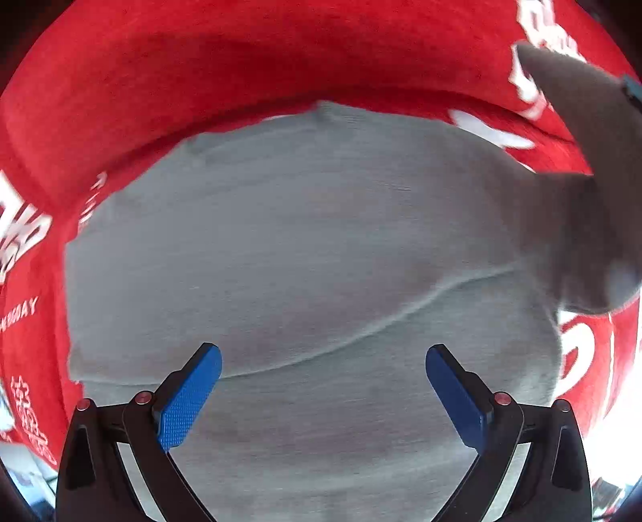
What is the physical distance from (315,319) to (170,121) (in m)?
0.246

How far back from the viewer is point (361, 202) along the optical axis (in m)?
0.208

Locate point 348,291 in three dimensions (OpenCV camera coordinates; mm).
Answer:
(20, 14, 189)

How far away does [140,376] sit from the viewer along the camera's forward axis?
0.583 feet

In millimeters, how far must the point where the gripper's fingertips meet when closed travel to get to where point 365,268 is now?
81

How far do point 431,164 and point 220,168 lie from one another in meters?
0.214

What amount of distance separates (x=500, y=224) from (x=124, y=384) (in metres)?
0.418

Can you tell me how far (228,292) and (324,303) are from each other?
0.080 metres

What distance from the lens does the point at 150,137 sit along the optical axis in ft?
0.631

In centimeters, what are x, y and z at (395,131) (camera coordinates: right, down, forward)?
(7.8, -15.1, 22.3)

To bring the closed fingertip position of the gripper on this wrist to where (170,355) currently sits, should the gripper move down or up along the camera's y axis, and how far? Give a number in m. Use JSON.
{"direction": "down", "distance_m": 0.038}

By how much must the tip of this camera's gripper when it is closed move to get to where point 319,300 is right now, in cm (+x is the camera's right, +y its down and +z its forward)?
(-0.1, -1.4, 5.9)

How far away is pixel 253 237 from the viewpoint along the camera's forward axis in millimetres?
206

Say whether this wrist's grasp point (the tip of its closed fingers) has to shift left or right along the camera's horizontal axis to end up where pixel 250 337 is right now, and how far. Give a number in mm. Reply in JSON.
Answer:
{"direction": "left", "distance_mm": 55}

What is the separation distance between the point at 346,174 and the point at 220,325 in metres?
0.172

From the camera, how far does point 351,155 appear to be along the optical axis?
0.717ft

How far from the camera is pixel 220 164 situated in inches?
8.76

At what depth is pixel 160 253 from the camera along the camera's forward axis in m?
0.205

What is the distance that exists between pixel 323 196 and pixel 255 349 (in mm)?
140

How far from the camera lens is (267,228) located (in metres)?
0.208

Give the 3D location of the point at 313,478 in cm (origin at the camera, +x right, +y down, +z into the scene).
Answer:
(-0.7, 16.2, 14.6)

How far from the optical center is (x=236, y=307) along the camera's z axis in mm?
192
